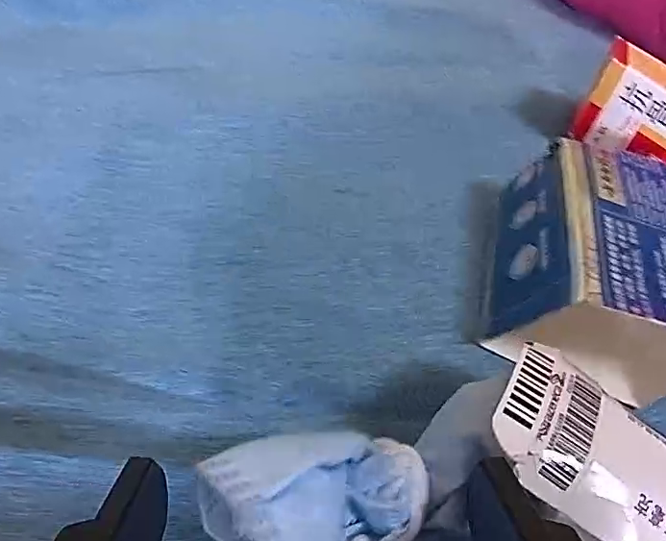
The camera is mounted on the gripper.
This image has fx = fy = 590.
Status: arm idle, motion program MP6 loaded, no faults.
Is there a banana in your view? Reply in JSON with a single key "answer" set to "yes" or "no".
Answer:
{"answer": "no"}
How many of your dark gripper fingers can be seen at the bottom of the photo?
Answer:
Two fingers
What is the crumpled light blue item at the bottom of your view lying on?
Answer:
It is lying on a blue cloth surface.
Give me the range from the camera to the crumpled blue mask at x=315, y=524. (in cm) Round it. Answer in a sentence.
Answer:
From the viewpoint of this photo, the crumpled blue mask at x=315, y=524 is 10 cm away.
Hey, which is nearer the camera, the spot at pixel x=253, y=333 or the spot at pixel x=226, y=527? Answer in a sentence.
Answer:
Out of the spot at pixel x=253, y=333 and the spot at pixel x=226, y=527, closest to the camera is the spot at pixel x=226, y=527.
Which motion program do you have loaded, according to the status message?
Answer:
MP6
